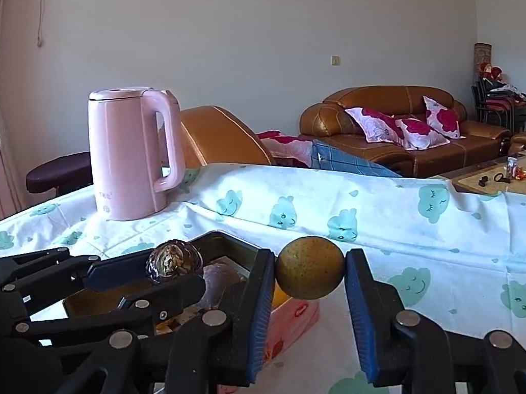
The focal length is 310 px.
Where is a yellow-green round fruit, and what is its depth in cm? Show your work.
Pixel: (310, 268)
Endpoints: (309, 236), (309, 299)
Span in pixels = 299 - 236 = 63 px
Real span ≈ 2.4 cm
Distance = focal length * real span / span in pixels = 310 * 2.4 / 63 = 11.8 cm
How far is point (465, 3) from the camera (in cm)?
347.7
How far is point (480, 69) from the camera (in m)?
3.49
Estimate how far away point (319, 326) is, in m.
0.26
